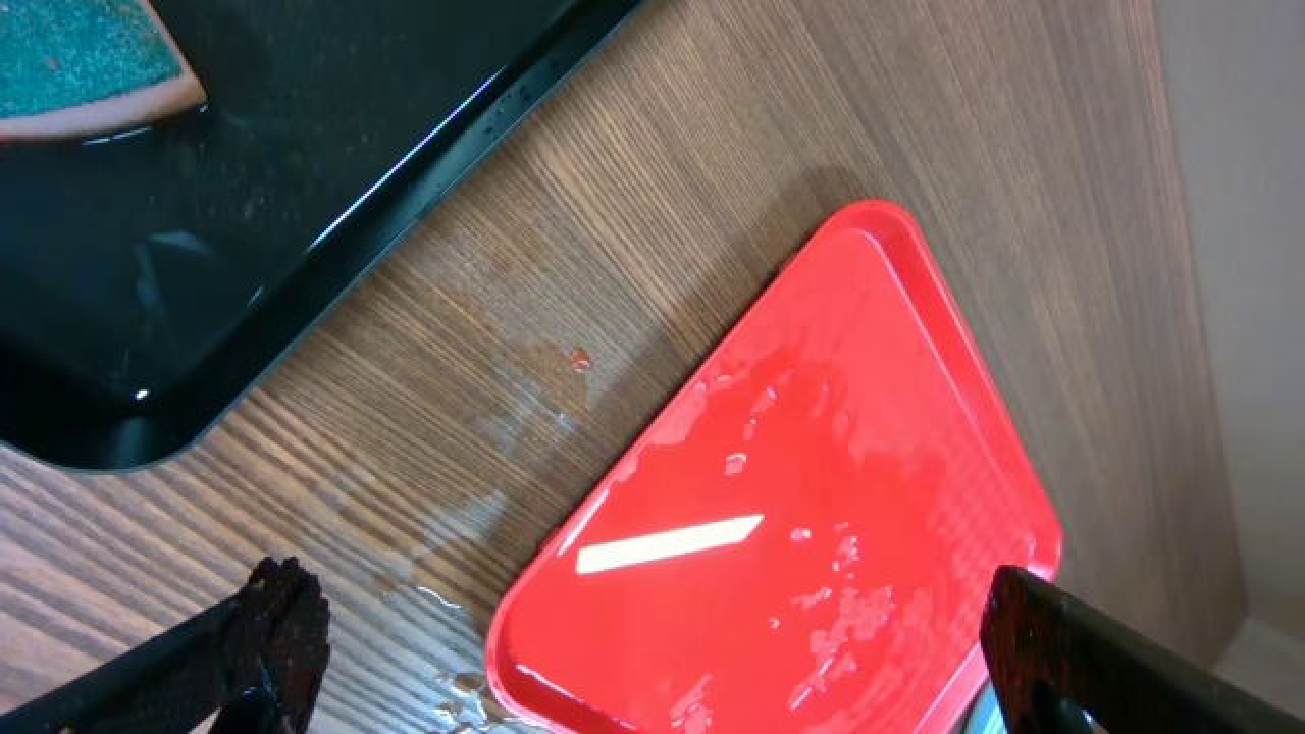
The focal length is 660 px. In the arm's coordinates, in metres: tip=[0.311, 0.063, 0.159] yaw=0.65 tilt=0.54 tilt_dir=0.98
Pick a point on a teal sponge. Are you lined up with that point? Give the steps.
Teal sponge: pixel (82, 51)
Where the gripper would land: (414, 340)
Gap right in the picture ≈ -0.073 m
Gap up in the picture ≈ 0.086 m
Picture right, in the arm's axes = (cos(yaw), sin(yaw)) = (cos(0.65), sin(0.65)) = (0.796, 0.605)
Picture up, in the arm's axes = (-sin(yaw), cos(yaw)) = (-0.605, 0.796)
Move = gap right * picture right + gap up * picture up = -0.073 * (0.796, 0.605) + 0.086 * (-0.605, 0.796) = (-0.110, 0.024) m
Goal = tip + move = (0.311, 0.063) + (-0.110, 0.024) = (0.201, 0.087) m
Length of the move = sqrt((-0.110)^2 + 0.024^2) = 0.113 m
Lined up (within 0.02 m)? 0.113 >= 0.02, so no
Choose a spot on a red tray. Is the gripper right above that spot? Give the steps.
Red tray: pixel (816, 512)
Where the gripper would land: (414, 340)
Gap right in the picture ≈ 0.208 m
Gap up in the picture ≈ -0.125 m
Picture right, in the arm's axes = (cos(yaw), sin(yaw)) = (cos(0.65), sin(0.65)) = (0.796, 0.605)
Picture up, in the arm's axes = (-sin(yaw), cos(yaw)) = (-0.605, 0.796)
Move = gap right * picture right + gap up * picture up = 0.208 * (0.796, 0.605) + (-0.125) * (-0.605, 0.796) = (0.241, 0.026) m
Goal = tip + move = (0.311, 0.063) + (0.241, 0.026) = (0.552, 0.089) m
Length of the move = sqrt(0.241^2 + 0.026^2) = 0.242 m
Lined up (within 0.02 m)? 0.242 >= 0.02, so no
